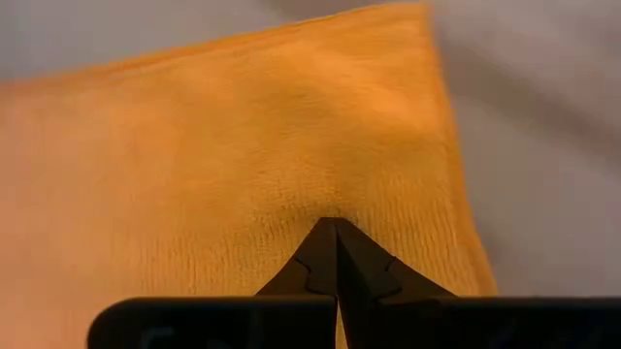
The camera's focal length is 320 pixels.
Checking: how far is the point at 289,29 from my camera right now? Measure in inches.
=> 4.7 in
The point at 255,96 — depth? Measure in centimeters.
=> 11.7 cm
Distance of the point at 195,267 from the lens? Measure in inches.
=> 4.5 in
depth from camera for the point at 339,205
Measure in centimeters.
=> 11.1 cm
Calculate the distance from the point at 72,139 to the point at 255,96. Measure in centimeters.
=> 7.4 cm
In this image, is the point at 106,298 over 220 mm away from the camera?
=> no
